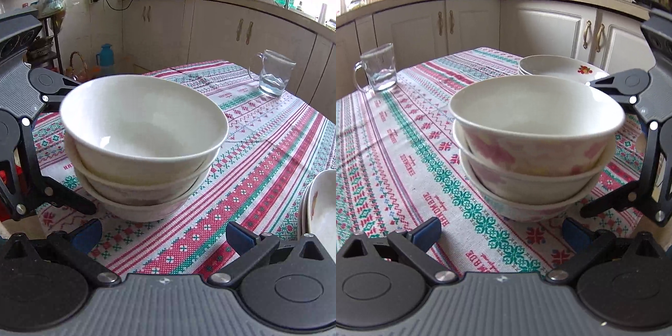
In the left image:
Let me check the distance from the point at [151, 49] to the teal thermos @ [105, 55].
Options: 10.7 cm | 20.5 cm | 39.0 cm
Answer: 39.0 cm
Let me check the distance from the point at [31, 304] to the point at [90, 34].
Options: 103.6 cm | 342.1 cm | 188.2 cm | 57.0 cm
Answer: 188.2 cm
Let me check the distance from the point at [209, 77] to the point at [99, 45].
Options: 155.4 cm | 79.2 cm
Answer: 155.4 cm
Let me check the distance from the point at [188, 229] to the point at [300, 126].
Options: 55.4 cm | 31.9 cm
Answer: 31.9 cm
